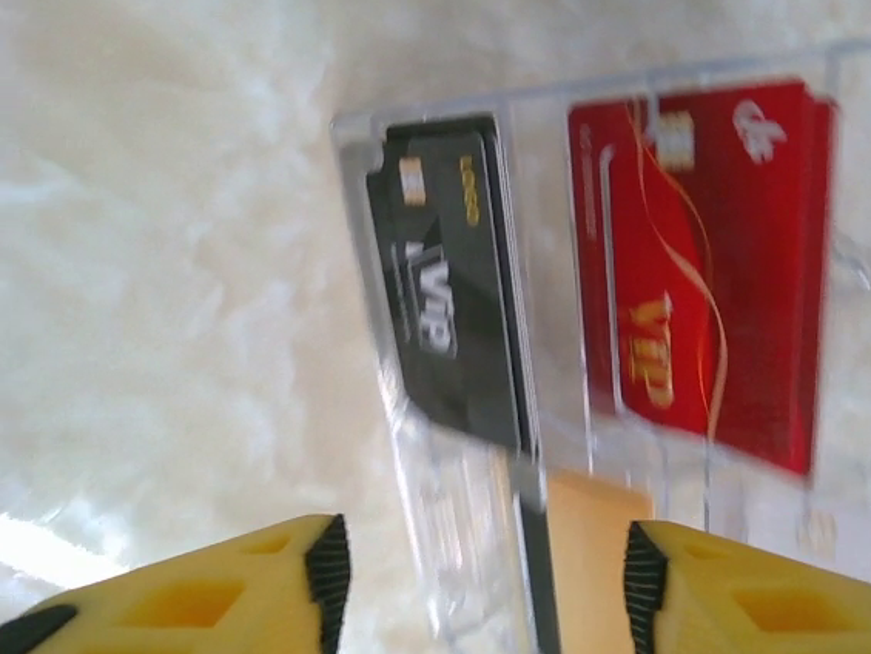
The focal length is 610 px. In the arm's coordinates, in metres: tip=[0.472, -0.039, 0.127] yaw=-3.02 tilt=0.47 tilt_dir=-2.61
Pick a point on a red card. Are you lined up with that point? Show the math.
Red card: pixel (711, 255)
Going straight down, the gripper lands at: (340, 347)
Error right in the image ≈ 0.068 m
Error up in the image ≈ 0.037 m
Image right, in the arm's axes = (cos(yaw), sin(yaw)) = (cos(-3.02), sin(-3.02)) = (-0.993, -0.121)
Image up, in the arm's axes = (-sin(yaw), cos(yaw)) = (0.121, -0.993)
Move = error right × image right + error up × image up = 0.068 × (-0.993, -0.121) + 0.037 × (0.121, -0.993) = (-0.063, -0.045) m
Goal = tip + move = (0.472, -0.039) + (-0.063, -0.045) = (0.409, -0.084) m
Distance to move = √((-0.063)² + (-0.045)²) = 0.077 m
Lined up (within 0.02 m)? 0.077 ≥ 0.02, so no
